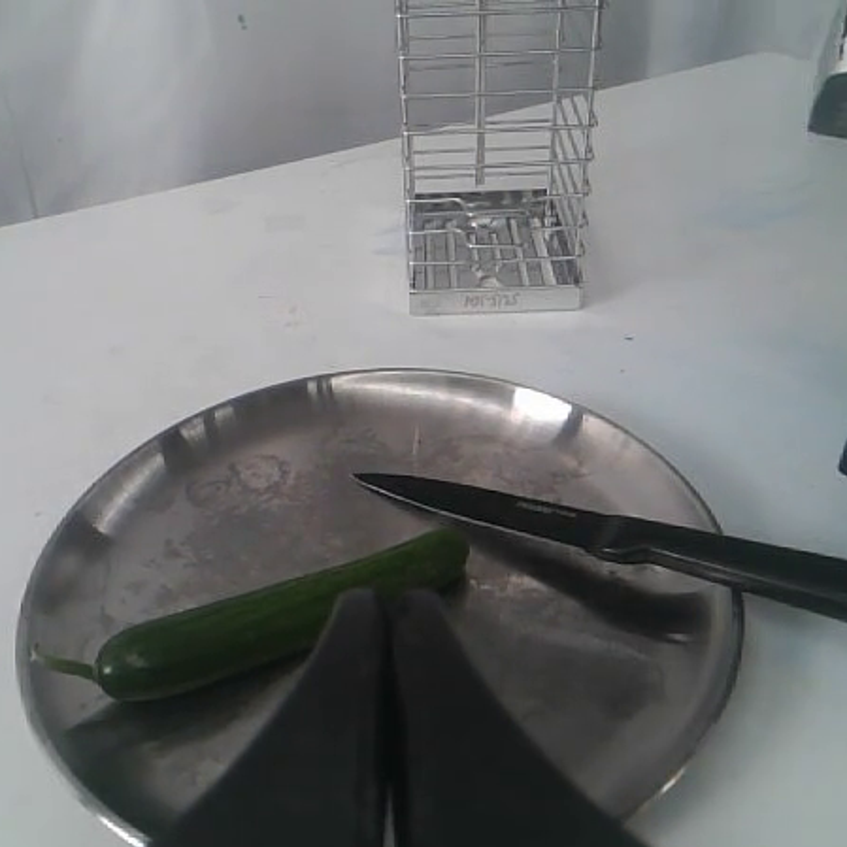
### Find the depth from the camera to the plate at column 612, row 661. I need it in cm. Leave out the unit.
31.0

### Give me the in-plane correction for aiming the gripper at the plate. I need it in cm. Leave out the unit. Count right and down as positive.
[7.7, 11.5]

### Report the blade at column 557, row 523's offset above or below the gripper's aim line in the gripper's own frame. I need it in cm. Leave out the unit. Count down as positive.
8.8

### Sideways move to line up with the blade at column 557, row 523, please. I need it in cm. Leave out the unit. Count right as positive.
6.6

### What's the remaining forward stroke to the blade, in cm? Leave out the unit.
20.7

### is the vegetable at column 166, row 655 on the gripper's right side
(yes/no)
No

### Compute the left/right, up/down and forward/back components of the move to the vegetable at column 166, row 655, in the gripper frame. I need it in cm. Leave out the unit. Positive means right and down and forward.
[-6.9, 10.6, 15.1]

